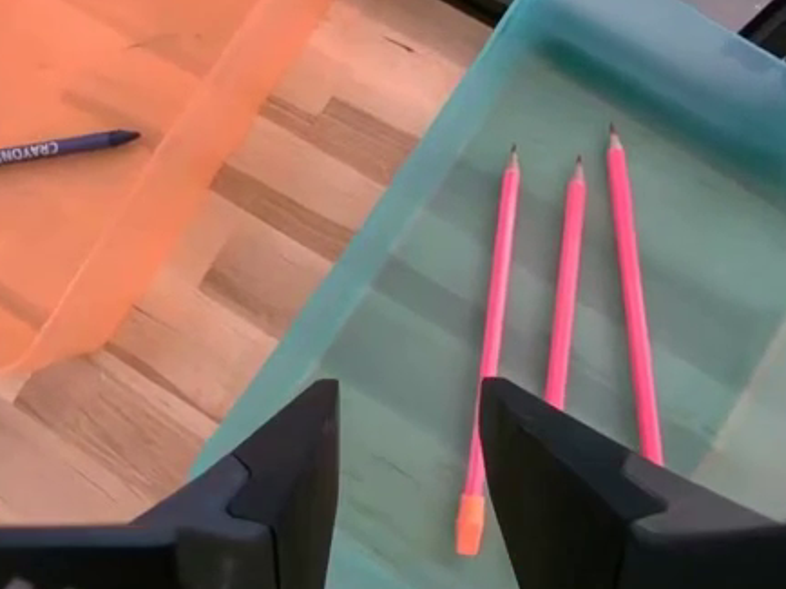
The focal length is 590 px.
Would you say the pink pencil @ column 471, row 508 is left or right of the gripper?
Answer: right
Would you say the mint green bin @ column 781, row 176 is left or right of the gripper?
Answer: right
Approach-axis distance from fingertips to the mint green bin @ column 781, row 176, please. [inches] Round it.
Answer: 7 in
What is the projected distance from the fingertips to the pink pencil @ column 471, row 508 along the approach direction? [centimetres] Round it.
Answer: 11 cm
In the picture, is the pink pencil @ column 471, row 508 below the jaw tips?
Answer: yes
